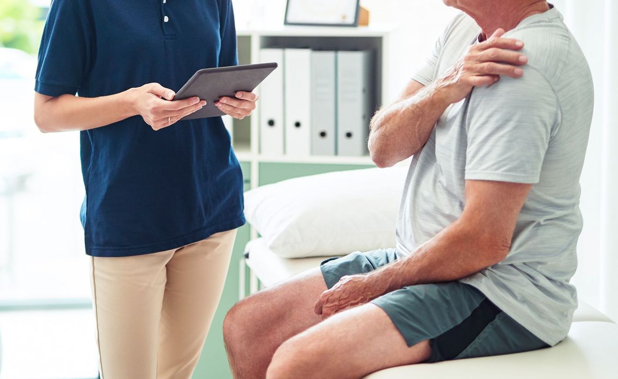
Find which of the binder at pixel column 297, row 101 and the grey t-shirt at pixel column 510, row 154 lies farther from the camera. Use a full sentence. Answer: Between the grey t-shirt at pixel column 510, row 154 and the binder at pixel column 297, row 101, the one that lies farther from the camera is the binder.
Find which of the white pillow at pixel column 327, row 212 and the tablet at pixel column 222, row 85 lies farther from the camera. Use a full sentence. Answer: Between the tablet at pixel column 222, row 85 and the white pillow at pixel column 327, row 212, the one that lies farther from the camera is the white pillow.
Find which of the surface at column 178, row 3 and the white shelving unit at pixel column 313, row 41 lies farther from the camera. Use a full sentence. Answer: Between the white shelving unit at pixel column 313, row 41 and the surface at column 178, row 3, the one that lies farther from the camera is the white shelving unit at pixel column 313, row 41.
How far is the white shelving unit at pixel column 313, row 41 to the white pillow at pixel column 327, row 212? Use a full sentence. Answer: Going straight from the white shelving unit at pixel column 313, row 41 to the white pillow at pixel column 327, row 212 covers 0.85 m.
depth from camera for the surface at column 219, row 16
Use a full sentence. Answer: The surface at column 219, row 16 appears at a camera distance of 2.47 m.
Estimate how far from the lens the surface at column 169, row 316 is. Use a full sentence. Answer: The depth of the surface at column 169, row 316 is 2.49 m.
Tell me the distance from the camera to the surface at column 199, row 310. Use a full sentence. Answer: The camera sees the surface at column 199, row 310 at a depth of 2.49 m.
